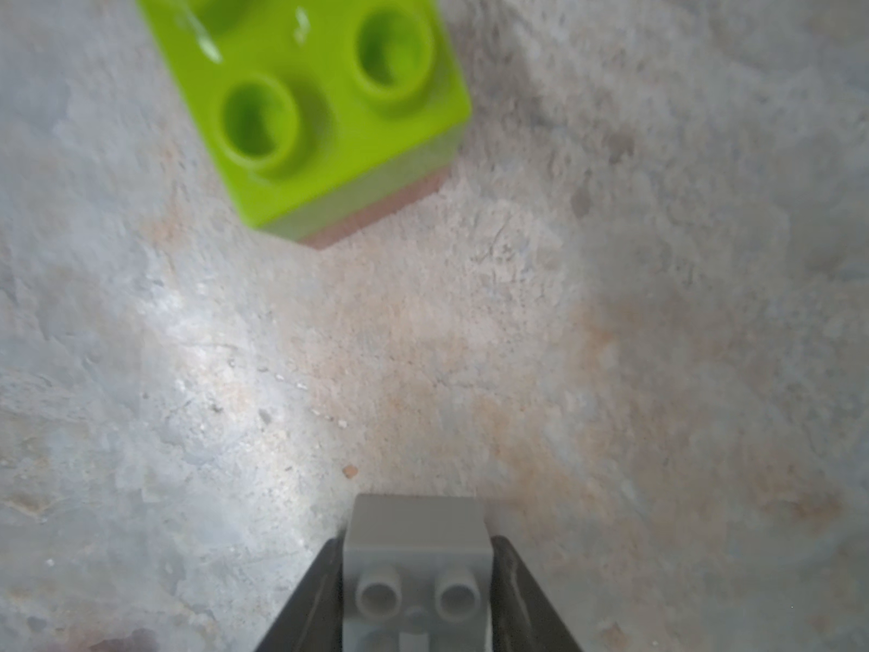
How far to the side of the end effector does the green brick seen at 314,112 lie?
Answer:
left: 1.3 cm
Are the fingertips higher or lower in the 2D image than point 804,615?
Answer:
higher
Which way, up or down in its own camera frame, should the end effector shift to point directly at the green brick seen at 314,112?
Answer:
up
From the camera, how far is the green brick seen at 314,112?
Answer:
4.7 cm
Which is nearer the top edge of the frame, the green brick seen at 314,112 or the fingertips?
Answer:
the green brick seen at 314,112
